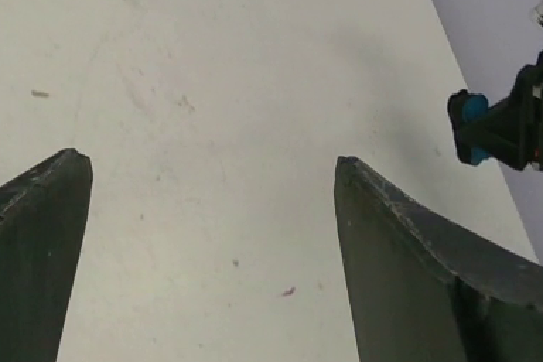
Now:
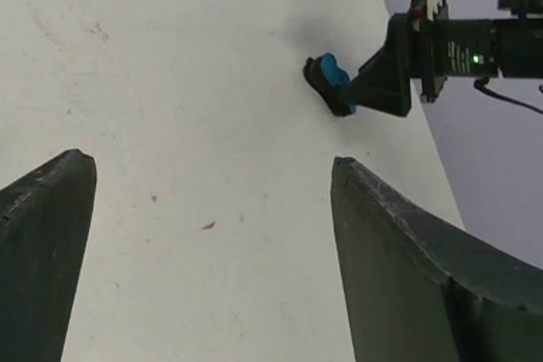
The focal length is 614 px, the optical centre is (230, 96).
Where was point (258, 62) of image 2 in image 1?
[335, 134]
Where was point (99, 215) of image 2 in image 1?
[184, 277]
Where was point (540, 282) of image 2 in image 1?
on the gripper
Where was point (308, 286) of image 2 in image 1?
hidden
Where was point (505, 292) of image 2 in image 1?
on the gripper
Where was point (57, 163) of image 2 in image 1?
on the gripper
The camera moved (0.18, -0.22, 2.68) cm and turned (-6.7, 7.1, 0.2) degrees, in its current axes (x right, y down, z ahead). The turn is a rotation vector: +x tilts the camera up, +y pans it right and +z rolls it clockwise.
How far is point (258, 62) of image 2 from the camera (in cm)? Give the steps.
Same point in image 1: (335, 134)
Lens distortion: small
With the camera's turn undone = (335, 134) rotated by (6.7, -7.1, -0.2) degrees = (258, 62)
Disparity in x = 258 - 258 = 0 px, too small to triangulate
Depth by eye: about 59.5 cm
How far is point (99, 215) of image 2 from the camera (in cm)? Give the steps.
Same point in image 1: (184, 277)
Lens distortion: small
With the camera's turn undone = (184, 277) rotated by (6.7, -7.1, -0.2) degrees = (109, 204)
Disparity in y = 204 - 215 = -11 px
Pixels from centre = 204 - 96 = 108 px
Depth = (focal length * move down - pixels from centre * move ahead) / disparity = (614 * (-0.22) - 108 * 2.68) / (-11) = (-135.08 - 289.44) / (-11) = -424.52 / (-11) = 38.6 cm
